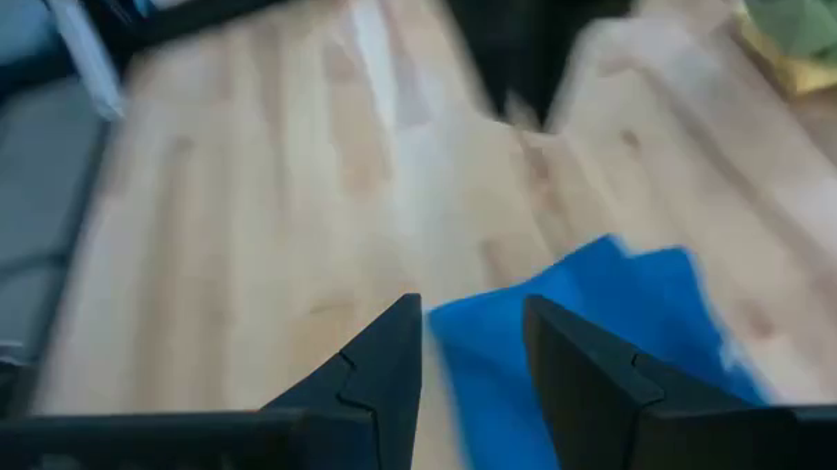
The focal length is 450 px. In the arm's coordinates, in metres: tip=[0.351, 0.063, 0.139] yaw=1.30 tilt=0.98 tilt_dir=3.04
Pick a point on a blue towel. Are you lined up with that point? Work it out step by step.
Blue towel: at (634, 295)
Going straight down, the gripper lands at: (532, 434)
Gap right in the image: about 0.065 m
Gap up in the image: about 0.070 m
Image right, in the arm's axes = (cos(yaw), sin(yaw)) = (cos(1.30), sin(1.30)) = (0.267, 0.964)
Image up, in the arm's axes = (-sin(yaw), cos(yaw)) = (-0.964, 0.267)
Move = gap right * image right + gap up * image up = 0.065 * (0.267, 0.964) + 0.070 * (-0.964, 0.267) = (-0.050, 0.081) m
Goal = tip + move = (0.351, 0.063) + (-0.050, 0.081) = (0.301, 0.144) m
Length of the move = sqrt((-0.050)^2 + 0.081^2) = 0.095 m
Lined up (within 0.02 m)? 0.095 >= 0.02, so no
